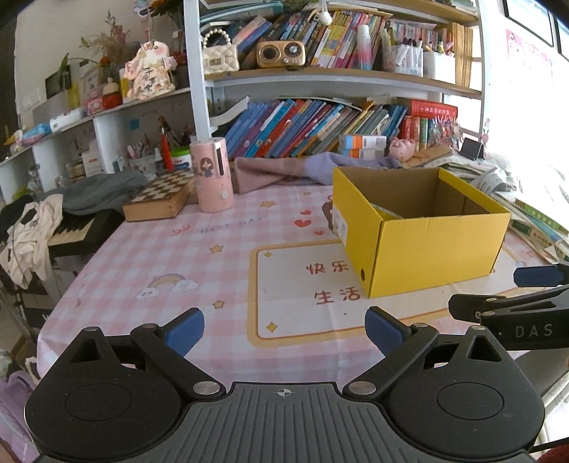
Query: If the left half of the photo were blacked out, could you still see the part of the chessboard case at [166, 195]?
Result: no
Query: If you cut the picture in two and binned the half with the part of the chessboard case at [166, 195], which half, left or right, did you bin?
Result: left
